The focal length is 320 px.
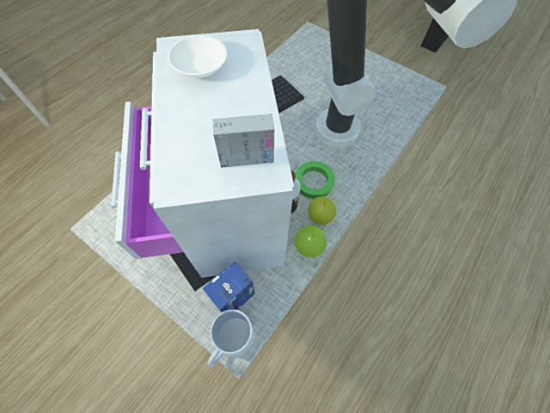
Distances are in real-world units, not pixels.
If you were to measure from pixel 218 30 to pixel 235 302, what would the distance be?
215.2 cm

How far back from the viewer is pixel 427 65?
214.0 cm

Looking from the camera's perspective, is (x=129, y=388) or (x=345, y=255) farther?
(x=345, y=255)

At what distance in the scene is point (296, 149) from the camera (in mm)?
1003

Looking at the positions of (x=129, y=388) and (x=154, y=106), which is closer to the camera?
(x=154, y=106)

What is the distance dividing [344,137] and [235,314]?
59.9 centimetres

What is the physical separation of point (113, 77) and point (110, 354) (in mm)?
1626

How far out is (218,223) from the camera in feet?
1.818

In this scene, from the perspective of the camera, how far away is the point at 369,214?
1.628 meters

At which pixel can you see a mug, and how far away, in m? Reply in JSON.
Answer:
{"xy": [230, 335], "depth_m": 0.749}

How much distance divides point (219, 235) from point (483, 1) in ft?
1.946

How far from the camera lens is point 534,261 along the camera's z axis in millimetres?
1524

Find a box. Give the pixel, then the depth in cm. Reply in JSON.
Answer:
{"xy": [230, 288], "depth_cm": 68.1}

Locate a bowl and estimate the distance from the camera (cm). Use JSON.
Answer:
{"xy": [197, 56], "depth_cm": 62.5}

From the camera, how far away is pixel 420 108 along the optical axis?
1.087 meters

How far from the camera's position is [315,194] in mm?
902

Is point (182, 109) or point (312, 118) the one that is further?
point (312, 118)

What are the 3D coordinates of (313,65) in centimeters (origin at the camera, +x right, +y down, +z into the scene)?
(13.9, -50.9, 117.8)

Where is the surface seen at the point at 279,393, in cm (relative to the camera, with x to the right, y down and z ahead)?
(1.8, 72.7, 126.3)

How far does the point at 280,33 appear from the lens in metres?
2.276
